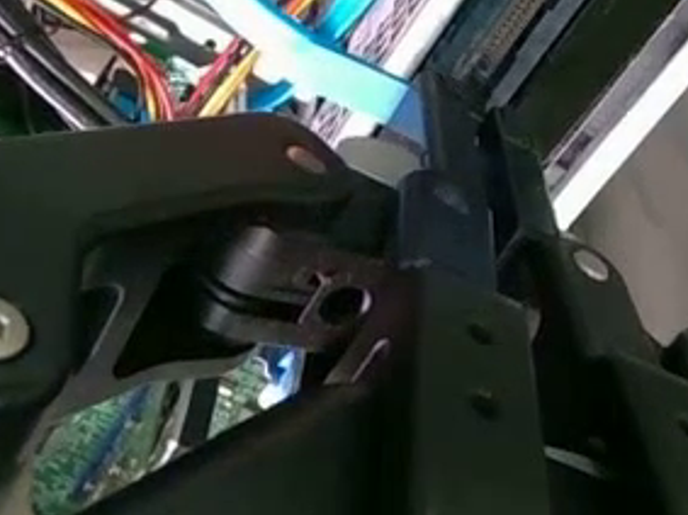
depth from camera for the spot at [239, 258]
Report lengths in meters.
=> Its depth is about 0.109 meters.
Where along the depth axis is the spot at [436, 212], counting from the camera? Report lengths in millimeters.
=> Approximately 123 millimeters.
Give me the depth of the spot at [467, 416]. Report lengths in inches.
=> The depth is 3.2 inches.
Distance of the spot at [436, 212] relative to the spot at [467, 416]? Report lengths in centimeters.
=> Close to 4.5 centimeters.
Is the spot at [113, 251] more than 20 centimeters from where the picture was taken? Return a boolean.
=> False
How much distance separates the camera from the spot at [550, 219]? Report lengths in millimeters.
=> Approximately 135 millimeters.
